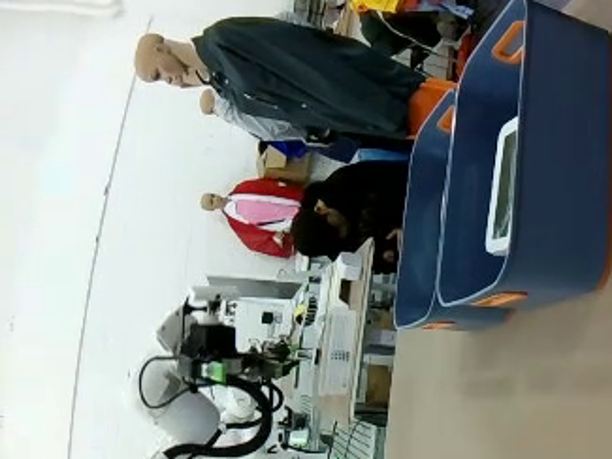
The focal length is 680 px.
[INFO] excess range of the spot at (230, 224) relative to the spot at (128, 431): 0.8 meters
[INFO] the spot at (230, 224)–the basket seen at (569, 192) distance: 5.0 meters
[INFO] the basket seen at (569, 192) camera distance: 0.5 meters
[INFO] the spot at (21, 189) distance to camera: 4.7 meters
